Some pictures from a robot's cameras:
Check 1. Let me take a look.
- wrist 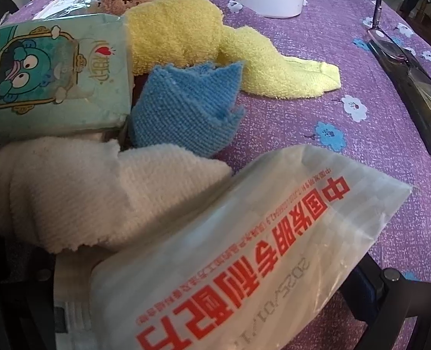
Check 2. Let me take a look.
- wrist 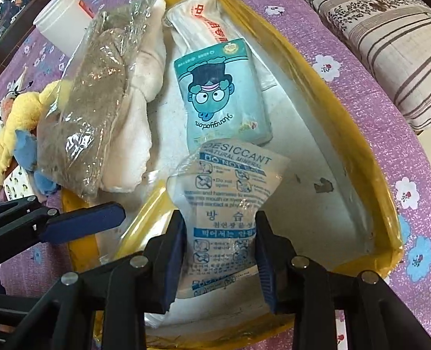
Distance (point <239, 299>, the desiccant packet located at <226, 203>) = 73 mm.
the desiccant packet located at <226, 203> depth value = 97 mm.
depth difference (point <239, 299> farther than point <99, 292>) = 62 mm.
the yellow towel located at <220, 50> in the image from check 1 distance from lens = 144 mm.
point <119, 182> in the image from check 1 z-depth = 69 mm.
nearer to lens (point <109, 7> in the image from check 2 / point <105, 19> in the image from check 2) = Point <105, 19> in the image from check 2.
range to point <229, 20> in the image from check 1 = 206 mm.
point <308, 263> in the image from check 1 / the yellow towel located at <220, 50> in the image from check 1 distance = 137 mm.
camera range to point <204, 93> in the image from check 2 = 147 mm.
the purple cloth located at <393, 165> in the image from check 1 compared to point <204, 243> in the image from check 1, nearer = Point <204, 243> in the image from check 1.
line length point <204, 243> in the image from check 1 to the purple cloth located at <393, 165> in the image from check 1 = 141 mm.
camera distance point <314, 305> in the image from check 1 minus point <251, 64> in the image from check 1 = -81 mm.
